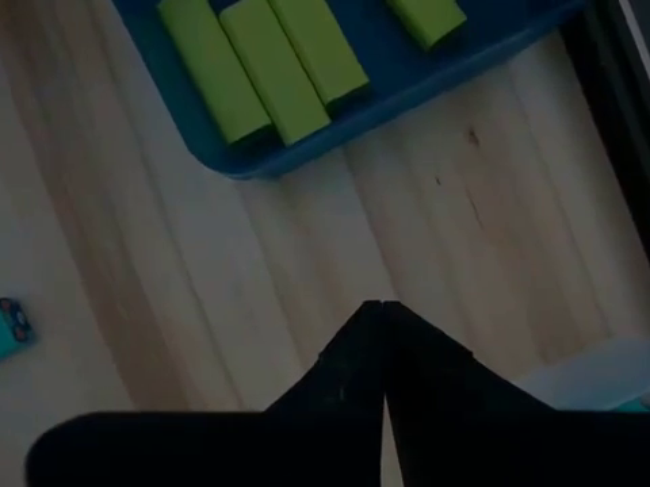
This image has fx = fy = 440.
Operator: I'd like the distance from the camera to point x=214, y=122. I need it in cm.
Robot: About 21.1 cm.
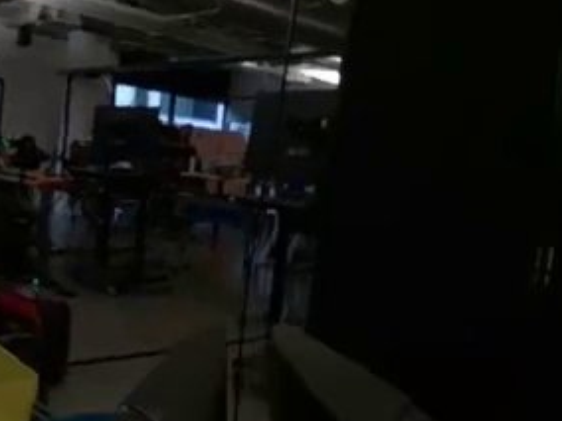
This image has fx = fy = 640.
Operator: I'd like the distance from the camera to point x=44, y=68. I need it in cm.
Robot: About 473.2 cm.
